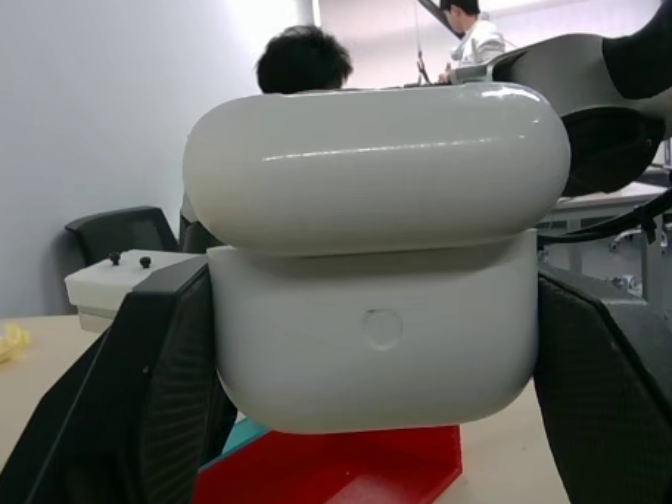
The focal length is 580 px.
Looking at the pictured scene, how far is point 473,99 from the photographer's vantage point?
0.258ft

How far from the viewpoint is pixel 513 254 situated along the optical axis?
0.280 feet

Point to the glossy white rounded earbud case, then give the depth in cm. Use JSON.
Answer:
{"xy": [376, 268], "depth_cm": 8.7}

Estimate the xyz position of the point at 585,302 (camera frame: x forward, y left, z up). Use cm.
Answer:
(7.9, -3.4, -0.7)

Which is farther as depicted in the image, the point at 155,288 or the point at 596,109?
the point at 596,109

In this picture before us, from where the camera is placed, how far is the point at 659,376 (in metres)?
0.064

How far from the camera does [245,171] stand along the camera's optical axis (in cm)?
7.6

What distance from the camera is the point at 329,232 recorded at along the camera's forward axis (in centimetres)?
8.0

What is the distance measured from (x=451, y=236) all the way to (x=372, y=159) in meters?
0.016

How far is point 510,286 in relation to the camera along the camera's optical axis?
3.37 inches

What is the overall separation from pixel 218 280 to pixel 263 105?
2.8cm

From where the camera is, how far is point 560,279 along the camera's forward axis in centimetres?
8.7

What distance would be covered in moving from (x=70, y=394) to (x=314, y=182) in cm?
3.9

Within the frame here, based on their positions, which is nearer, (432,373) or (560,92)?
(432,373)

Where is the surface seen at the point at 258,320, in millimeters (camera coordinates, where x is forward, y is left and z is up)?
(88, 12, -10)

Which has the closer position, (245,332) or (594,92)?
(245,332)

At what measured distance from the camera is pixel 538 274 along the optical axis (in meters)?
0.092

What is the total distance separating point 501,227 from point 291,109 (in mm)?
33
